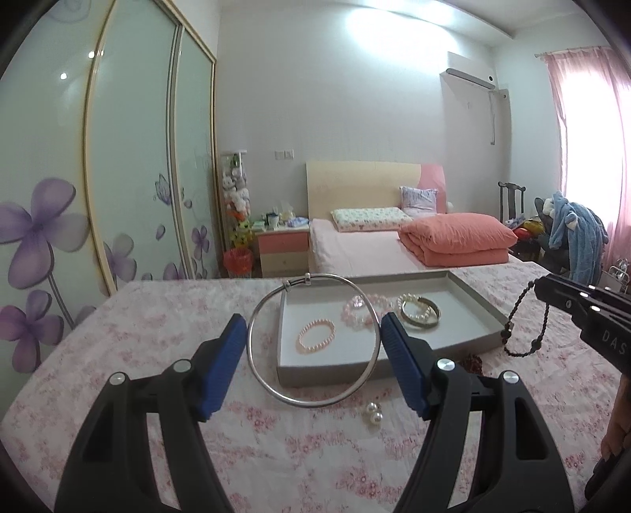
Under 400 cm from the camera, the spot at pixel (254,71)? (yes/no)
yes
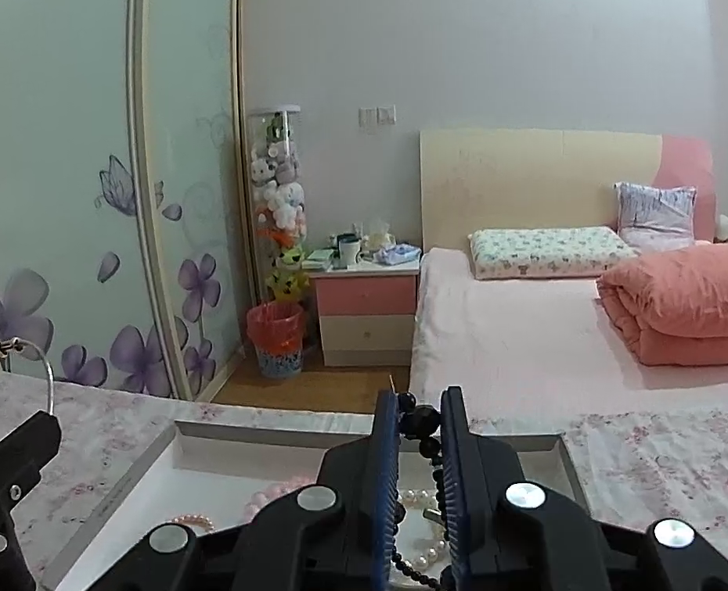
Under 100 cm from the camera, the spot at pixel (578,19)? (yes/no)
no
